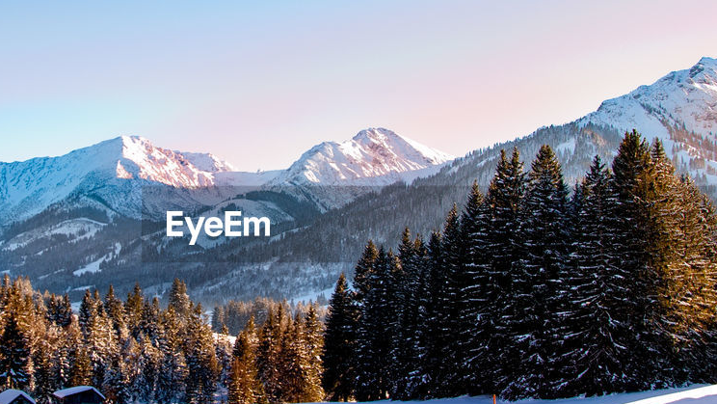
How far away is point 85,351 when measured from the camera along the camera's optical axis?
223 ft

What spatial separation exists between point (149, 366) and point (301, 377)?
3015cm

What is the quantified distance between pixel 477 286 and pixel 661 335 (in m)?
10.0

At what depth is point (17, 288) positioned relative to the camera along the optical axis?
76.6 meters

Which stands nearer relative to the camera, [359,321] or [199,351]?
[359,321]

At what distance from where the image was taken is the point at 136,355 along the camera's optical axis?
254 feet

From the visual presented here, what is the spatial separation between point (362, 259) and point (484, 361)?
20.9m

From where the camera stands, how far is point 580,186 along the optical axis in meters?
39.1

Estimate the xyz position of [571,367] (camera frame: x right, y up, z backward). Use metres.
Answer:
(11.19, -8.75, -32.29)

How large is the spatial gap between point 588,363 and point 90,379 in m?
56.2

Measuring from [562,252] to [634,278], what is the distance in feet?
14.1

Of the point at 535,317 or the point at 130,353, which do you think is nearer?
the point at 535,317

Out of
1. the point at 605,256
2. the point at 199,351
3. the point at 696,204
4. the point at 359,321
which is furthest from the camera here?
the point at 199,351

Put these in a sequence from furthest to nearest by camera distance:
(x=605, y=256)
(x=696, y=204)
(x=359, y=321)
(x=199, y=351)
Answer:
(x=199, y=351), (x=359, y=321), (x=696, y=204), (x=605, y=256)

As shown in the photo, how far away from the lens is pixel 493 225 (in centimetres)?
3777

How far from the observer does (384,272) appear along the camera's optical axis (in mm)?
50999

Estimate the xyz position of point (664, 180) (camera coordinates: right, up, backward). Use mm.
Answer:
(16885, 1118, -34661)

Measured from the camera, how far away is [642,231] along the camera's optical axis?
33.7 meters

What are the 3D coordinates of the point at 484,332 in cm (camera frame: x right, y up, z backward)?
(758, -791, -3697)

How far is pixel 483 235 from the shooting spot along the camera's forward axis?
1494 inches

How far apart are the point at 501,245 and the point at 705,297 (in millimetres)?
11793

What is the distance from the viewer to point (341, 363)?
5301cm

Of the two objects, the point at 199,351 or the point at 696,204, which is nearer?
the point at 696,204
